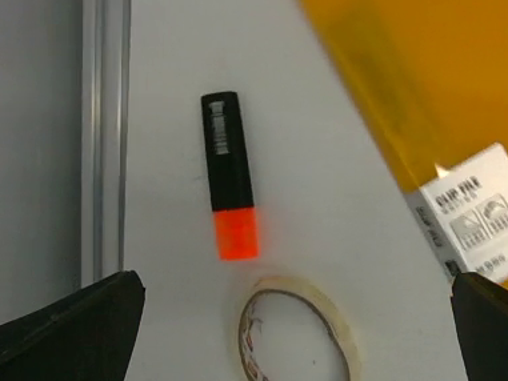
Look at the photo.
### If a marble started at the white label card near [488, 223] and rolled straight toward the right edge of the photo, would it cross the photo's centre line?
no

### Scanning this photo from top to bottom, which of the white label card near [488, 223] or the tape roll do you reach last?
the tape roll

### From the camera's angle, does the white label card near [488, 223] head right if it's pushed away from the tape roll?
yes

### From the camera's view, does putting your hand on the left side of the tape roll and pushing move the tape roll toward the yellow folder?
yes

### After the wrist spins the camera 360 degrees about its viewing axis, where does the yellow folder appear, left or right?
right

